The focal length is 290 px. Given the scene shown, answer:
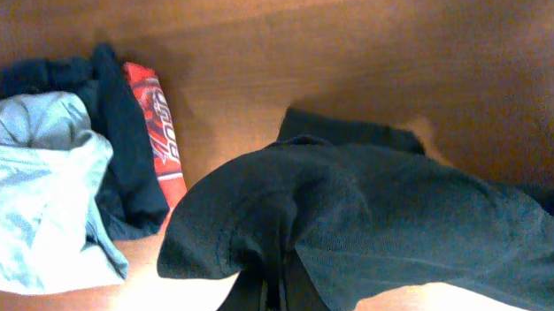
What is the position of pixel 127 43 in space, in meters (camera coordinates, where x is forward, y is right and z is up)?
(0.392, -0.205, 0.154)

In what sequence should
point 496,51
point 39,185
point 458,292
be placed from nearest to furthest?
point 39,185, point 496,51, point 458,292

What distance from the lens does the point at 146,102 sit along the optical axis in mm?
357

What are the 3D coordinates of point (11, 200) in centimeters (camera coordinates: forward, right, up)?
(28.6, -26.6, -4.5)

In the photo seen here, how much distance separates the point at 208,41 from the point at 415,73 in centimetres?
25.8

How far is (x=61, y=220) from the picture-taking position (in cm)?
29.5

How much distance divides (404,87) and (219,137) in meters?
0.235

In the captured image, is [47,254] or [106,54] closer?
[47,254]

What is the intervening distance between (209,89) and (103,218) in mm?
198

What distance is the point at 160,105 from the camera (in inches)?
14.44

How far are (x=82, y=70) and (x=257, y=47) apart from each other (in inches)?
8.47

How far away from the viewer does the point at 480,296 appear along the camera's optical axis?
0.337 m

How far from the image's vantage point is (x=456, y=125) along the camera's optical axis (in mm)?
327

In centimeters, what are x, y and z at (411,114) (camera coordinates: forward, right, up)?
(33.5, 15.8, 4.8)

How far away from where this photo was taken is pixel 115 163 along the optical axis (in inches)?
13.12

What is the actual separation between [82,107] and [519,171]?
0.501 metres

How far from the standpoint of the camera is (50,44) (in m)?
0.415

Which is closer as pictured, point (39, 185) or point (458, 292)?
point (39, 185)

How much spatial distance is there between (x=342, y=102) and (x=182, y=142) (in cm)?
21.6

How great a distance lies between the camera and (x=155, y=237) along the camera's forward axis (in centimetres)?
40.8

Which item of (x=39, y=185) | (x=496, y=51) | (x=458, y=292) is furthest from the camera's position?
(x=458, y=292)

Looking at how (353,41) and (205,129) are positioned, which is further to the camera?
(205,129)

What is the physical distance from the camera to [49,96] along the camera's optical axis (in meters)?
0.317
